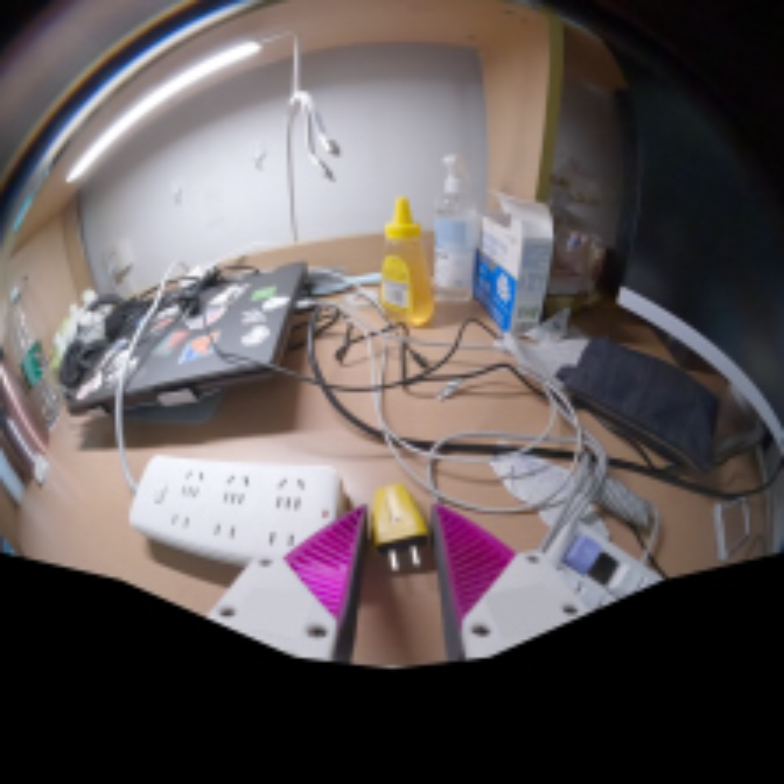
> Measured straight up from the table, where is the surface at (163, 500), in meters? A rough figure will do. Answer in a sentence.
Its height is 0.03 m.
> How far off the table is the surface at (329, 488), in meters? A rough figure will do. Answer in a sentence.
Its height is 0.03 m.
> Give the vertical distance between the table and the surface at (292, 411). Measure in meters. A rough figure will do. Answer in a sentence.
It's 0.00 m up.
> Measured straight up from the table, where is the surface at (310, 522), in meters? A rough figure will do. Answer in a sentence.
It's 0.03 m up.
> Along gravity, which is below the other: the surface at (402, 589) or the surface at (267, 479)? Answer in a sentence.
The surface at (402, 589) is lower.
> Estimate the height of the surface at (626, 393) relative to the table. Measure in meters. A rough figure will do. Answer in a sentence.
It's 0.03 m up.
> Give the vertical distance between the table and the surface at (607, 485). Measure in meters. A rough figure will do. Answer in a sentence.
It's 0.02 m up.
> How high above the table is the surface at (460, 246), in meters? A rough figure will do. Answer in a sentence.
Its height is 0.08 m.
